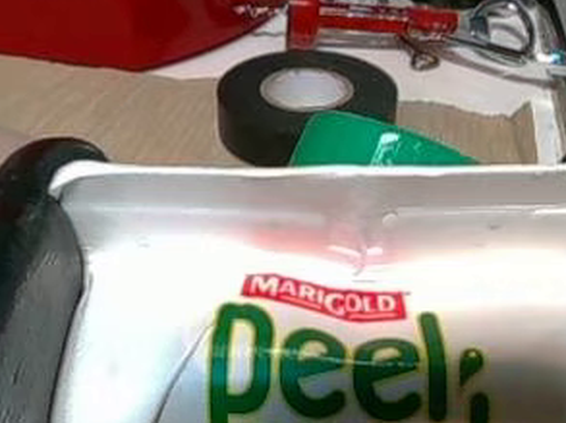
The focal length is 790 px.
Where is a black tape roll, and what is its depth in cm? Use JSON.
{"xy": [271, 95], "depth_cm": 31.3}
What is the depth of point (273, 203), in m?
0.083
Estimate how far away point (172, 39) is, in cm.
37.1
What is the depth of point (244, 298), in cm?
8.0
